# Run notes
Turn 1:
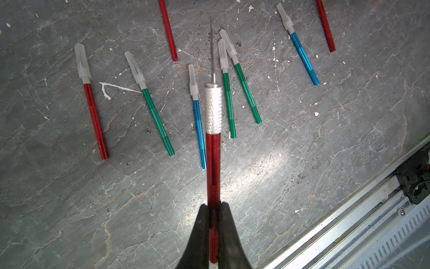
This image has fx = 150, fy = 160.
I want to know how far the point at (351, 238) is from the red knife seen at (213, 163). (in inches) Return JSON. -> {"answer_in": 13.7}
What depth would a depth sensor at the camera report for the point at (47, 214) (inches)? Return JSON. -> {"answer_in": 7.4}
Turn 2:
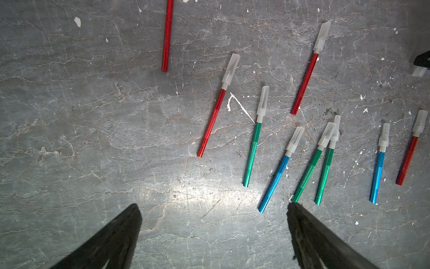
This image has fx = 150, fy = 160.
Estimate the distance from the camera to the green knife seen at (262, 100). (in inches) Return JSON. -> {"answer_in": 8.6}
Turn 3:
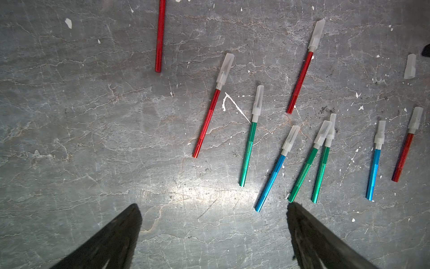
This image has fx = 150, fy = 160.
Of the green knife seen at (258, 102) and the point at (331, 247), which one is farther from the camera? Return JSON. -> {"answer": "green knife seen at (258, 102)"}
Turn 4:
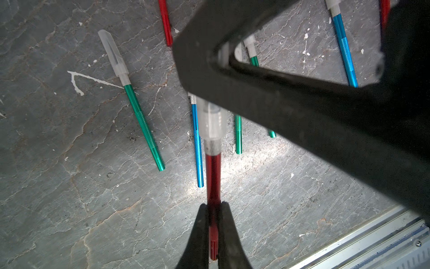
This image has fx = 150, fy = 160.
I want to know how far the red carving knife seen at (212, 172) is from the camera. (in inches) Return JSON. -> {"answer_in": 3.0}
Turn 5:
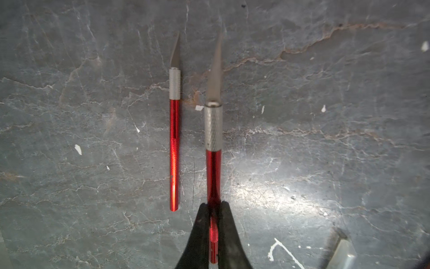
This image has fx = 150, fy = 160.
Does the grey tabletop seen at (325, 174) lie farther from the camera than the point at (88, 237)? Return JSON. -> {"answer": false}
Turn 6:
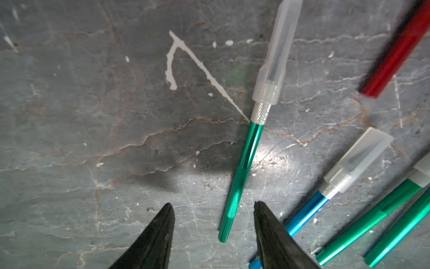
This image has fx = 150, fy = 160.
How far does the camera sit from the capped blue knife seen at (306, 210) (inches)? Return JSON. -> {"answer_in": 4.2}
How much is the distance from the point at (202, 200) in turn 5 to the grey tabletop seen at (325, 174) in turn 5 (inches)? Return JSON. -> {"answer_in": 3.9}
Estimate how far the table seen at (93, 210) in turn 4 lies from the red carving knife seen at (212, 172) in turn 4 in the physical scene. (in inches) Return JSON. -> {"answer_in": 7.1}
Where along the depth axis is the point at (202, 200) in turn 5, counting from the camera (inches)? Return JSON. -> {"answer_in": 5.3}
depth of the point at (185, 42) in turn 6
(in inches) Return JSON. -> {"answer_in": 2.8}
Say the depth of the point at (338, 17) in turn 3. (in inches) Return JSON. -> {"answer_in": 9.6}
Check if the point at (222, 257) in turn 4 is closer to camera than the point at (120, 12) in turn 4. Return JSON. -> {"answer": true}
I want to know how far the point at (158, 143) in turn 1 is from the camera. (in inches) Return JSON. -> {"answer_in": 8.4}
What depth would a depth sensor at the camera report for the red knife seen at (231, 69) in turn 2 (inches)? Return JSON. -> {"answer_in": 8.2}
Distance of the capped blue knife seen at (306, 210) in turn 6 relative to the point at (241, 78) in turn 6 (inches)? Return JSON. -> {"answer_in": 3.9}
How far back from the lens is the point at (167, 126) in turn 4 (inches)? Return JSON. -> {"answer_in": 6.9}
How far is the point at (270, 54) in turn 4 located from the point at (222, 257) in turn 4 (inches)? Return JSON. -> {"answer_in": 7.5}
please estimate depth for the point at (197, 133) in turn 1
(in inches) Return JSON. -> {"answer_in": 8.9}
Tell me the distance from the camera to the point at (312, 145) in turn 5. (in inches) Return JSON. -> {"answer_in": 4.3}
